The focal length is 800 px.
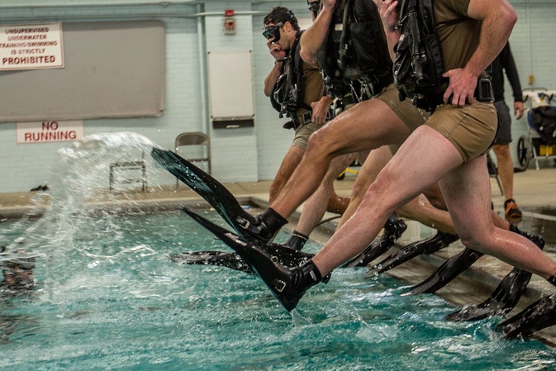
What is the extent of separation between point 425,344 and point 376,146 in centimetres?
118

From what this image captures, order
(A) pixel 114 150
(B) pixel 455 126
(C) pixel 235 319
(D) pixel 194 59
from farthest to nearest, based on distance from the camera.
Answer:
(D) pixel 194 59
(A) pixel 114 150
(C) pixel 235 319
(B) pixel 455 126

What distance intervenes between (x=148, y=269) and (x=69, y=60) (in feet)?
31.6

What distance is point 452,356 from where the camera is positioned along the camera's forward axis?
12.1 feet

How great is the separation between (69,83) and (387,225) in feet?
34.0

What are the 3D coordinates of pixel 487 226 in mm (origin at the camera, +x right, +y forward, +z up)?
(981, 3771, -193)

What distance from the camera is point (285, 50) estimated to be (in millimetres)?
6348

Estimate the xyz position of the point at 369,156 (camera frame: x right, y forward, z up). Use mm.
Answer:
(638, 5598, 202)

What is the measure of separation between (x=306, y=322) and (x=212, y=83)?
1121 cm

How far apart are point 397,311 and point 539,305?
0.99 metres

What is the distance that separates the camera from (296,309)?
15.7 feet

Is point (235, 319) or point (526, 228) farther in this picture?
point (526, 228)

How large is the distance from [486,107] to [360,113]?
37.1 inches

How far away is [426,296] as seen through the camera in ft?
16.8

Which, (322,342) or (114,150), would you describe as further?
(114,150)

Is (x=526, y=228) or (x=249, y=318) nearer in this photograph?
(x=249, y=318)

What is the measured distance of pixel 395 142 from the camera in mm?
4578

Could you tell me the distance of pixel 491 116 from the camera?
364cm

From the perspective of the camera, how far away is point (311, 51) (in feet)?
16.0

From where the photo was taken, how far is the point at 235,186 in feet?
48.1

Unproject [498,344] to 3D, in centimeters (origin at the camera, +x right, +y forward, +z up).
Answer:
(106, 387, -76)

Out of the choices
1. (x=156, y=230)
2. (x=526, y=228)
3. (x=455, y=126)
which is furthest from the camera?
(x=156, y=230)

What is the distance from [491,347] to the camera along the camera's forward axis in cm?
382
